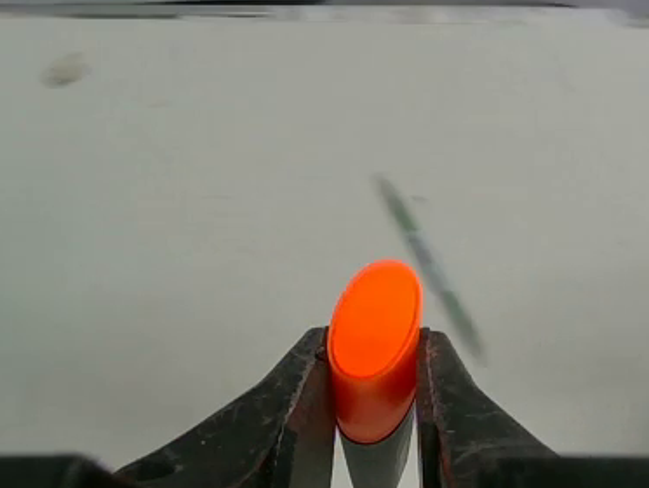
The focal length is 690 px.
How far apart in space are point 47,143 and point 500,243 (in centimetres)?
31.4

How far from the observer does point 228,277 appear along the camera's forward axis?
0.44 meters

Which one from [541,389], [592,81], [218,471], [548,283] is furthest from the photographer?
[592,81]

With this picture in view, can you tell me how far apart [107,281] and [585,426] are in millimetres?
312

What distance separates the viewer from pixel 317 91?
20.50 inches

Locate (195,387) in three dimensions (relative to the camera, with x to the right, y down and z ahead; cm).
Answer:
(-7.5, 8.5, 40.9)

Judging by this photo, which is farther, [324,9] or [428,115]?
[324,9]

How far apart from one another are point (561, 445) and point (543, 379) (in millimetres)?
43

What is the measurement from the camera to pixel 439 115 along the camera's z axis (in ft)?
1.70

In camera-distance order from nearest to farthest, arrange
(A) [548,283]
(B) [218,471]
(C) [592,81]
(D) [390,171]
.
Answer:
(B) [218,471]
(A) [548,283]
(D) [390,171]
(C) [592,81]

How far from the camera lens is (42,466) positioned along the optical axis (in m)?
0.04

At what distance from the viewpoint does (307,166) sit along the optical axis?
0.49 m

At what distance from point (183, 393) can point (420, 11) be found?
36.9 centimetres

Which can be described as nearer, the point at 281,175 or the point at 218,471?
the point at 218,471

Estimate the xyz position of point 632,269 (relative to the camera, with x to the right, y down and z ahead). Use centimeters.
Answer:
(22.1, 1.8, 46.8)

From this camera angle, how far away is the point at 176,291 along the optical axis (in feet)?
1.43

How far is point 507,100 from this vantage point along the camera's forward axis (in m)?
0.53

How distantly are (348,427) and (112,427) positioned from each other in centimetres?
29.8

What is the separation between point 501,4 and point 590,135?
0.515 ft

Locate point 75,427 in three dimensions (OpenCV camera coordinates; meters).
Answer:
(-0.138, 0.103, 0.394)

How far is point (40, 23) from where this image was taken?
0.53 m

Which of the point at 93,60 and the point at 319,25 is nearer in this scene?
the point at 93,60

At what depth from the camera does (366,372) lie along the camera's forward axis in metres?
0.12
